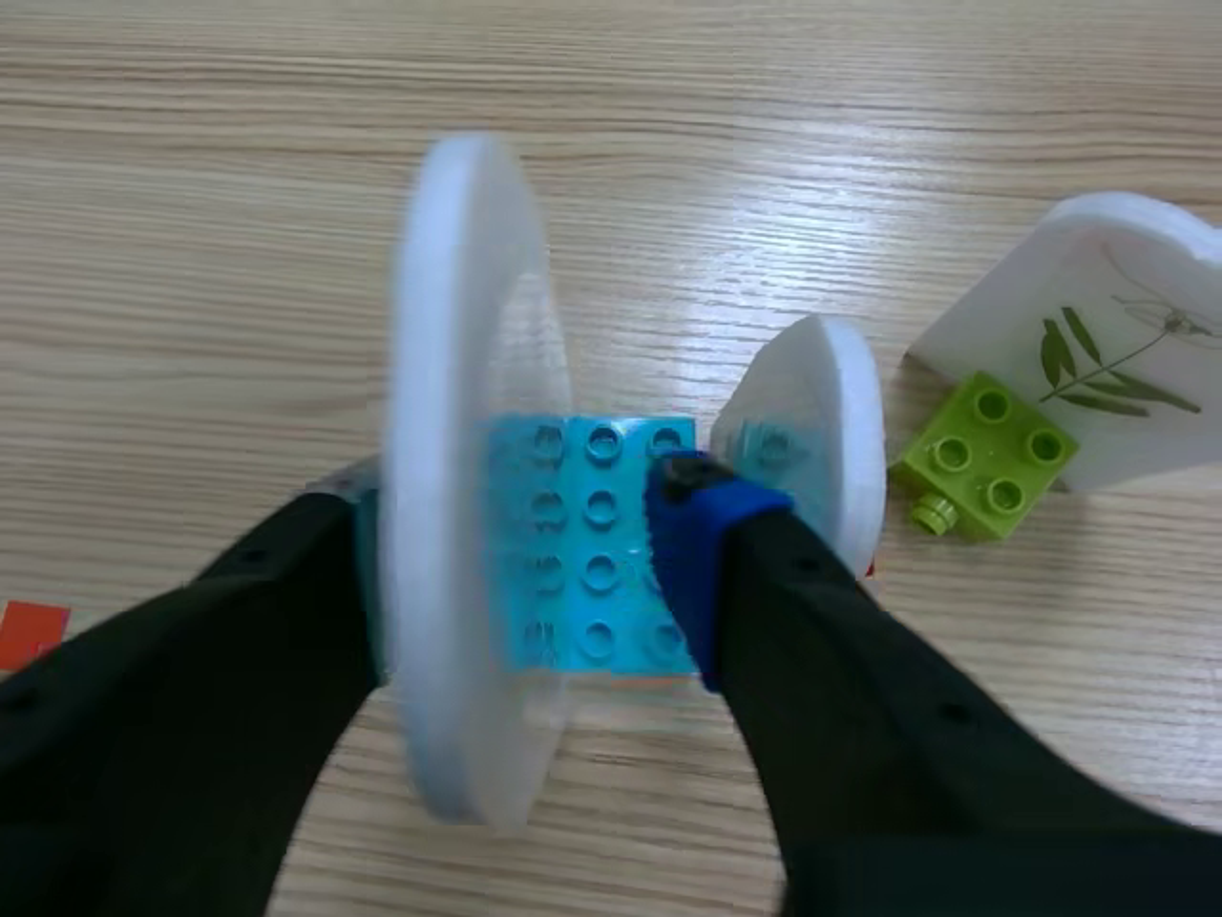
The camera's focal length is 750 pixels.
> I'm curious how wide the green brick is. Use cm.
3.3 cm.
